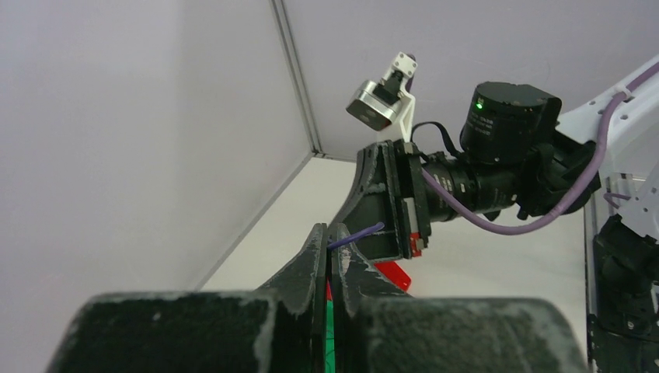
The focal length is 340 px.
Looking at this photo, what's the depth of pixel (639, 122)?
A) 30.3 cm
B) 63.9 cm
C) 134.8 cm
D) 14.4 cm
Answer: A
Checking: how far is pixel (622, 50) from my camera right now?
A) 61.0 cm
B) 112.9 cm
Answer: A
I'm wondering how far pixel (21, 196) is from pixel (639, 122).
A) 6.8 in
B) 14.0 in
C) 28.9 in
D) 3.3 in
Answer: C
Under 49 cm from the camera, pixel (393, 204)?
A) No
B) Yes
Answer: B
